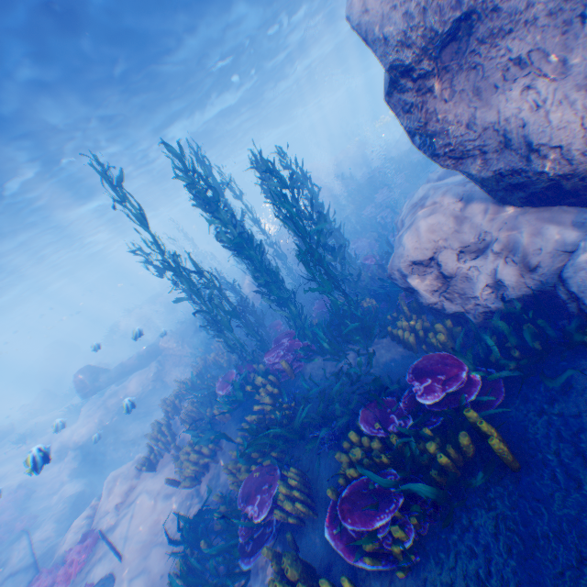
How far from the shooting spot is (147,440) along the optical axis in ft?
63.3

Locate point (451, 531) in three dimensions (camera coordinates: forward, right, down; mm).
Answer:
(3707, 1998, 3006)

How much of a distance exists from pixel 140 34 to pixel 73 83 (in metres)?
3.15

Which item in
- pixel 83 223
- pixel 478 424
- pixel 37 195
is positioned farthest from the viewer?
pixel 83 223

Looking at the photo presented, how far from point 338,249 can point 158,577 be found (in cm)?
981

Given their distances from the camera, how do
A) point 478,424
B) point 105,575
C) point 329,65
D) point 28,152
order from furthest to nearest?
point 329,65, point 28,152, point 105,575, point 478,424

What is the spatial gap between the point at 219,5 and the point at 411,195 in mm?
12734

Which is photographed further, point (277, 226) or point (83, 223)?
point (277, 226)

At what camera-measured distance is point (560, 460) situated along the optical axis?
3.42 metres

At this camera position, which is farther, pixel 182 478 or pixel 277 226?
pixel 277 226

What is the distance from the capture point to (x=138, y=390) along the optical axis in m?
18.7

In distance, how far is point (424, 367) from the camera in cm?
496

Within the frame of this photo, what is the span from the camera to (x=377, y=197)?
739 inches

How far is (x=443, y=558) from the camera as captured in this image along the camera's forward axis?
11.7 feet

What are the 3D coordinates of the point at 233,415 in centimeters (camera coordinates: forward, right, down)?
(913, -187, 381)

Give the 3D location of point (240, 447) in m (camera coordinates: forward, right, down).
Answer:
(7.77, -1.40, 4.07)

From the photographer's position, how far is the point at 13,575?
9.56 m

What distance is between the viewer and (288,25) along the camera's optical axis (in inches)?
714

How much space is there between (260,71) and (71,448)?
28872 mm

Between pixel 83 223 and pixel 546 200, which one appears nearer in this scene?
pixel 546 200

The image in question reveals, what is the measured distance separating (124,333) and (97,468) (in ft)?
54.5

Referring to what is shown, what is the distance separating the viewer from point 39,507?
15.7 metres

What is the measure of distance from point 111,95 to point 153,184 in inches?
747
